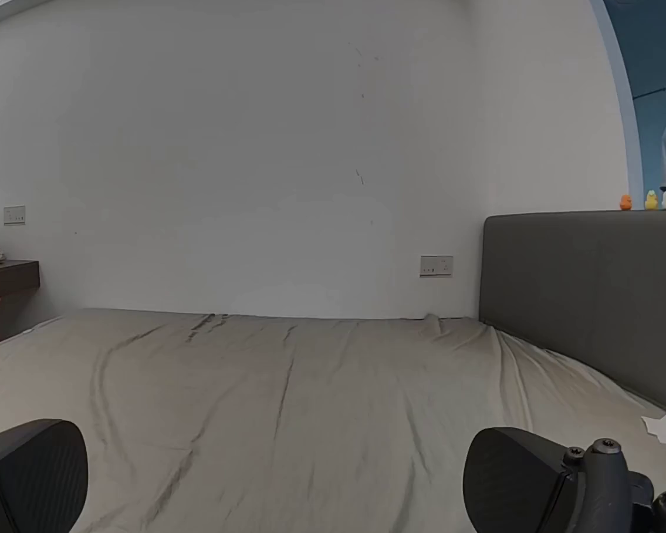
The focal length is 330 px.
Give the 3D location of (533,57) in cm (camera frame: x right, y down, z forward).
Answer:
(89.3, -86.0, 109.1)

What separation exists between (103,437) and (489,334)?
53.74 inches

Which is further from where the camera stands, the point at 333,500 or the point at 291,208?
the point at 291,208

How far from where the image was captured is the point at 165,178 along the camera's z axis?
1317 millimetres

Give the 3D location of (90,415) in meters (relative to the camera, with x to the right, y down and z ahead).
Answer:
(-0.505, 0.328, 0.537)

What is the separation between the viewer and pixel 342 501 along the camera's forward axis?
0.44 m

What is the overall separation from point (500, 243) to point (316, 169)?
891mm

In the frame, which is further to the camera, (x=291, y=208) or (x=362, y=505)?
(x=291, y=208)

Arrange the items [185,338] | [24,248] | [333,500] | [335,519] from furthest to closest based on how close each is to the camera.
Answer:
1. [24,248]
2. [185,338]
3. [333,500]
4. [335,519]

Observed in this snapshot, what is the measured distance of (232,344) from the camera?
109.4cm

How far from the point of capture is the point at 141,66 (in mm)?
1225

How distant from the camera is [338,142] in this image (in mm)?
1428

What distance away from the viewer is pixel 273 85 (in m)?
1.35

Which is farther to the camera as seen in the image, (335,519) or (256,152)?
(256,152)

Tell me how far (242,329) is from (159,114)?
104.1 cm

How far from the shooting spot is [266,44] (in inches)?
51.97

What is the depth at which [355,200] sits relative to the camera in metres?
1.47

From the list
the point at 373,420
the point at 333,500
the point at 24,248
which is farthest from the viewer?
the point at 24,248

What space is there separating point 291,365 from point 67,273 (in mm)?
1237

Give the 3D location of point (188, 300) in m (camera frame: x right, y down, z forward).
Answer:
(-0.643, 0.155, 1.395)

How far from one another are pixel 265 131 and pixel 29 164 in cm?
127.2

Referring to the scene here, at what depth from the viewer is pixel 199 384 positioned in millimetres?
774

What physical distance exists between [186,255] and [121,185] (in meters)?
0.46
